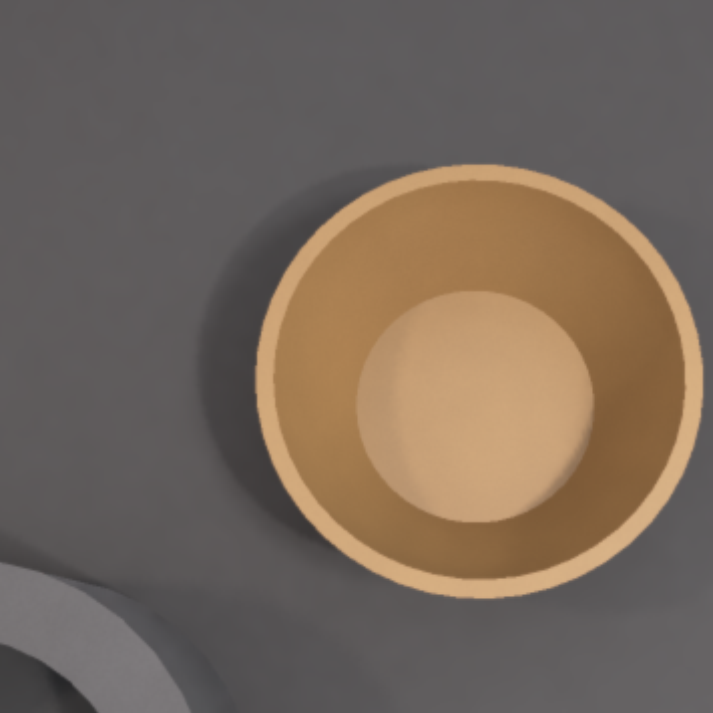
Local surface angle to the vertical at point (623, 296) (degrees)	26
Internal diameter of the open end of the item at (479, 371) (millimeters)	85
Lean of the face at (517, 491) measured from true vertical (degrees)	90
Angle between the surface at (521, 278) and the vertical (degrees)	30
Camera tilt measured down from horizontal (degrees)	74
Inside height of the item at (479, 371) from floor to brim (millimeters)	31
